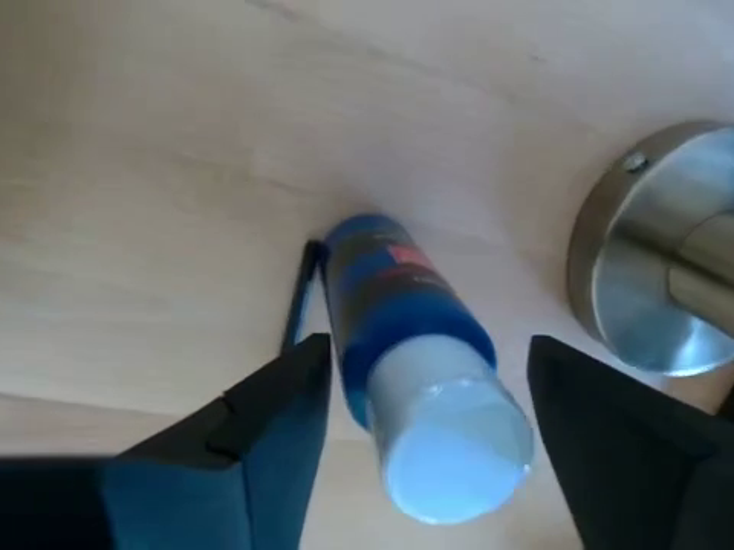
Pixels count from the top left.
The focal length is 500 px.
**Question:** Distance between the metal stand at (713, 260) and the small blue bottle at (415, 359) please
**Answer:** 12.5 cm

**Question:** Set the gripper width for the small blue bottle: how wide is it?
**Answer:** 3.2 cm

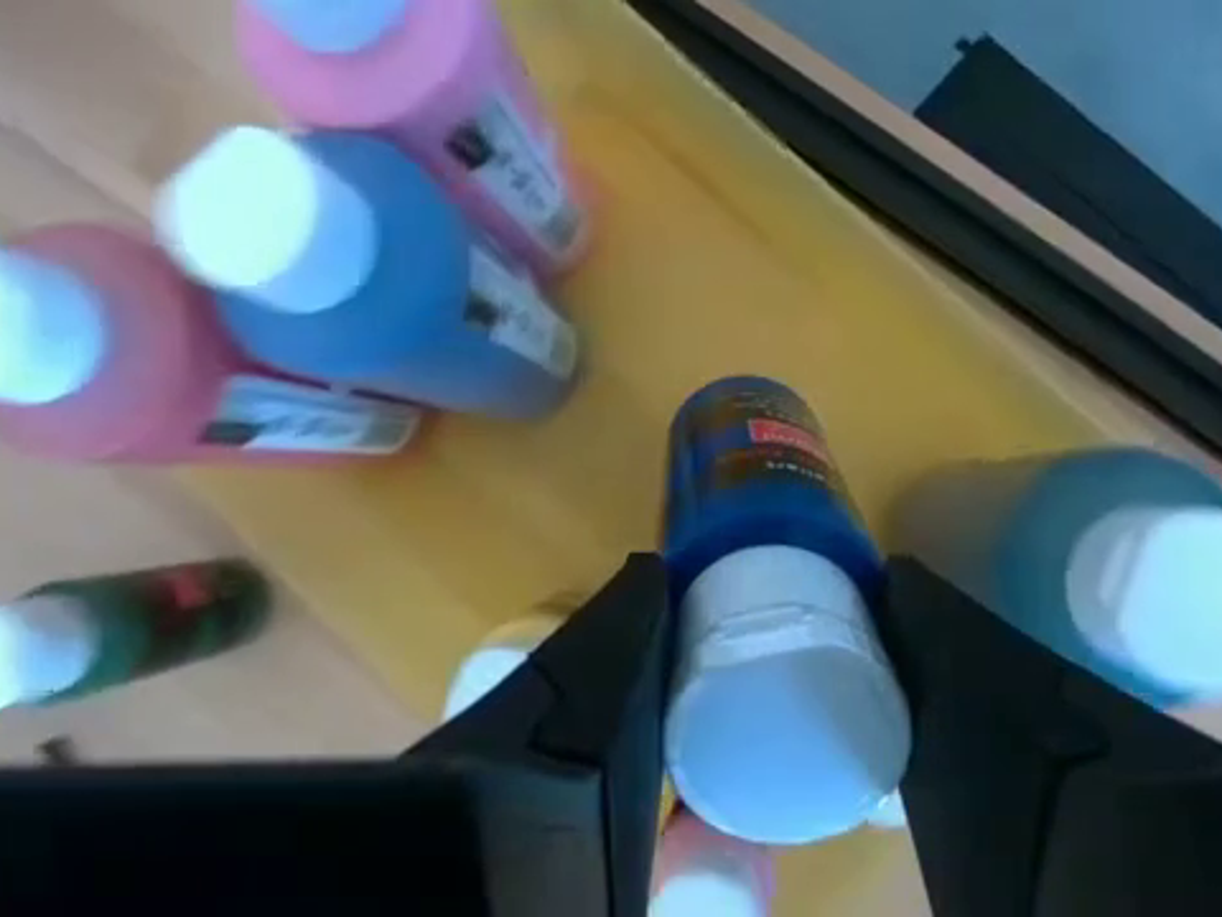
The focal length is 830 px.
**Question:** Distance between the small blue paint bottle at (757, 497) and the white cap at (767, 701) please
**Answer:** 3.1 cm

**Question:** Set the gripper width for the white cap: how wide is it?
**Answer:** 2.3 cm

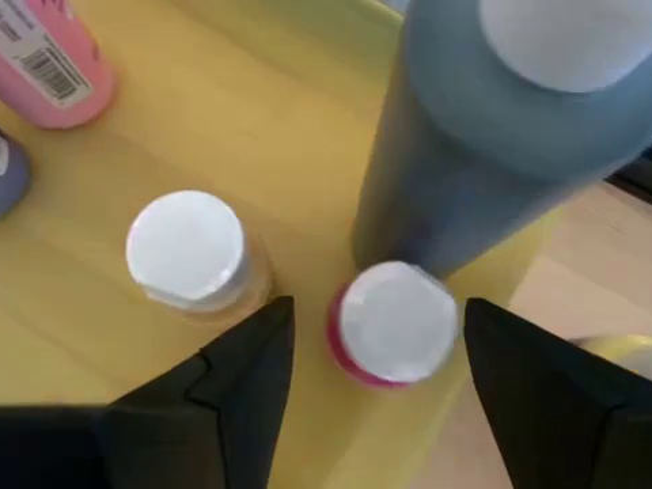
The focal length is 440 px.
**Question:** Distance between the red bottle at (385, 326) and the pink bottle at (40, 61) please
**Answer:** 17.2 cm

